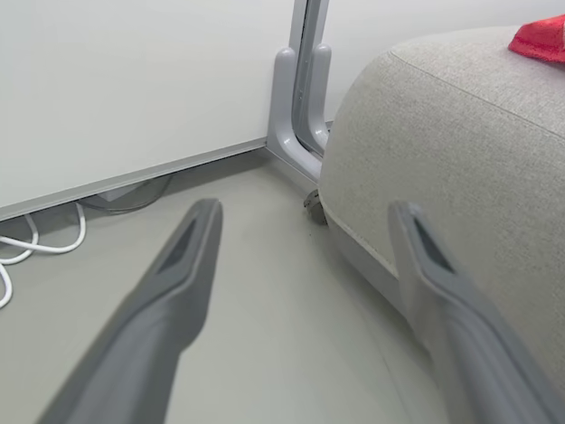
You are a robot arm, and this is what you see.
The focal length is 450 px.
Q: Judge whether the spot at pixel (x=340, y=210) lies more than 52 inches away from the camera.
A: No
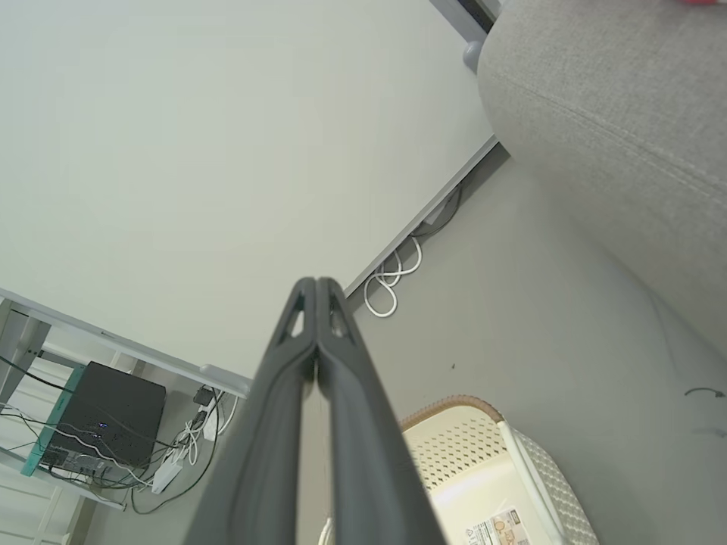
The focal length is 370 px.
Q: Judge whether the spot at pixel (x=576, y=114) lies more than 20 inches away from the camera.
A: No
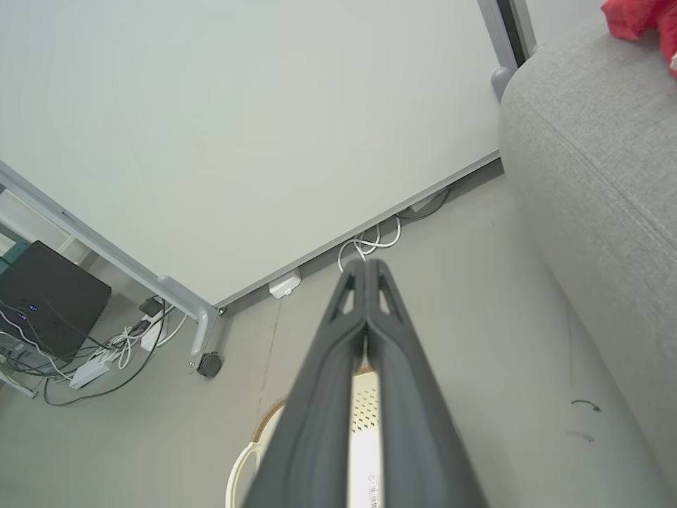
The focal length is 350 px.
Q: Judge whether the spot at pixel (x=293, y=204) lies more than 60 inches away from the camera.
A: No
